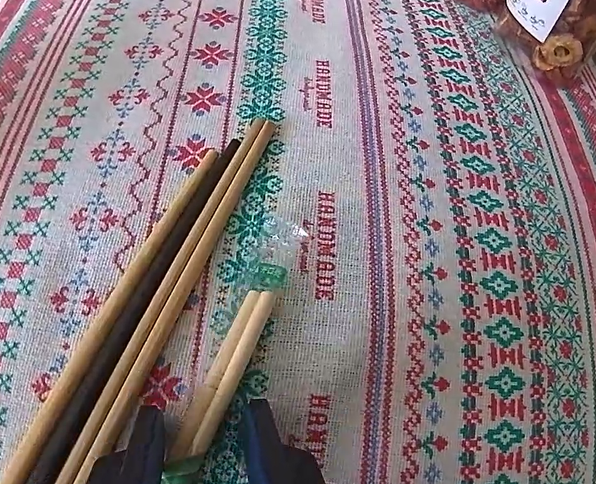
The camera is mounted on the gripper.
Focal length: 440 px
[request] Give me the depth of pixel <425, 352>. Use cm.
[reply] 13.6 centimetres
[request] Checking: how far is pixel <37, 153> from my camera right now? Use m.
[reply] 0.151 metres
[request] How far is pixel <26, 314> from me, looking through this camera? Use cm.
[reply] 12.2 centimetres
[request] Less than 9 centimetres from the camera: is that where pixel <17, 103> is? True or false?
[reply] False
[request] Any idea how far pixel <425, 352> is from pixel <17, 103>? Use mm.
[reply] 192 millimetres
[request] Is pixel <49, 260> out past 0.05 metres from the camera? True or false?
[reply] True
